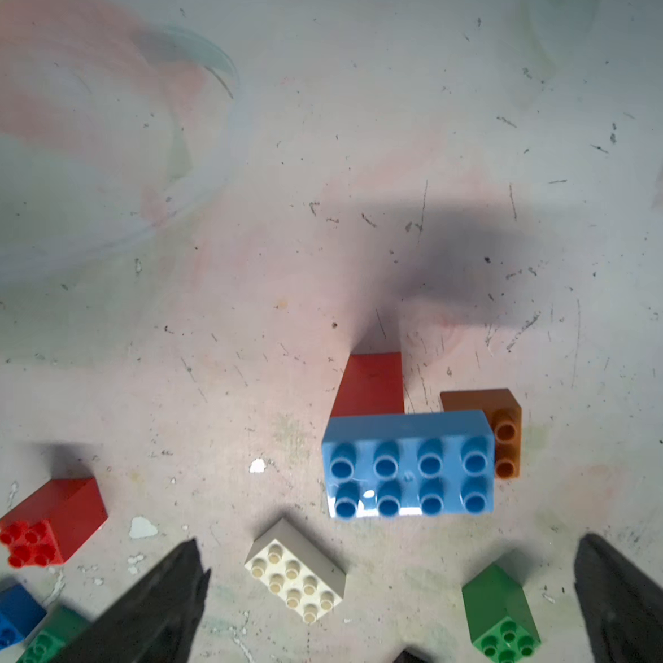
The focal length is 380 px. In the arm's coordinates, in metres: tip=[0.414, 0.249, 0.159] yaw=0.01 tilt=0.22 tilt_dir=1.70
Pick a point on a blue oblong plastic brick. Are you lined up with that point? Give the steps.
Blue oblong plastic brick: at (452, 438)
Where the gripper would land: (386, 449)
Error right in the image ≈ 0.023 m
Error up in the image ≈ 0.005 m
Image right, in the arm's axes = (cos(yaw), sin(yaw)) = (cos(0.01), sin(0.01)) = (1.000, 0.010)
Image up, in the arm's axes = (-sin(yaw), cos(yaw)) = (-0.010, 1.000)
Move = error right · image right + error up · image up = 0.023 · (1.000, 0.010) + 0.005 · (-0.010, 1.000) = (0.023, 0.005) m
Goal = tip + move = (0.414, 0.249) + (0.023, 0.005) = (0.437, 0.254) m
Length of the move = √(0.023² + 0.005²) = 0.024 m
Lined up (within 0.02 m)? 0.024 ≥ 0.02, so no
